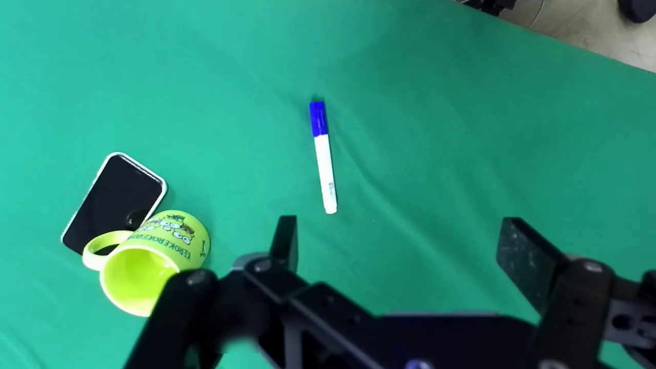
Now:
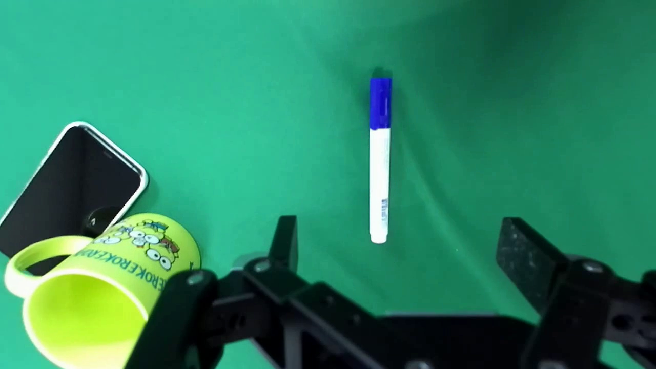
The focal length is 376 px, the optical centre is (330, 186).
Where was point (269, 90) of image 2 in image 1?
[243, 117]
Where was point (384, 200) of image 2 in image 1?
[331, 183]
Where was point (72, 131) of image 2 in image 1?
[112, 159]
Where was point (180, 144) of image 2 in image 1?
[186, 160]
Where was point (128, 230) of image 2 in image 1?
[158, 221]
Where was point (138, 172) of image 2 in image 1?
[160, 182]
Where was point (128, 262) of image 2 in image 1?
[163, 240]
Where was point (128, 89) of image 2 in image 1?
[148, 126]
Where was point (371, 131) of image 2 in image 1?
[314, 137]
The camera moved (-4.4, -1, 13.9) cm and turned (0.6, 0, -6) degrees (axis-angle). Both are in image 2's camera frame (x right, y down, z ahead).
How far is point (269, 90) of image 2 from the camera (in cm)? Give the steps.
Match in image 1: (243, 117)
Lens distortion: small
Corrected for the turn = (243, 117) rotated by (-0.6, 0, 6) degrees = (251, 112)
Disparity in y = 112 - 90 = 22 px
Pixels from centre = 112 - 186 = -74 px
Depth = (focal length * move down - pixels from centre * move ahead) / disparity = (376 * (-1) - (-74) * 13.9) / 22 = (-376 - (-1028.6)) / 22 = 652.6 / 22 = 29.7 cm
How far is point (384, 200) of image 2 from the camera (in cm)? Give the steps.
Match in image 1: (331, 183)
Lens distortion: small
Corrected for the turn = (331, 183) rotated by (-0.6, 0, 6) degrees = (331, 187)
Disparity in x = 331 - 384 = -53 px
Pixels from centre = 331 - 330 = 1 px
Depth = (focal length * move right - pixels from centre * move ahead) / disparity = (376 * (-4.4) - 1 * 13.9) / (-53) = (-1654.4 - 13.9) / (-53) = -1668.3 / (-53) = 31.5 cm
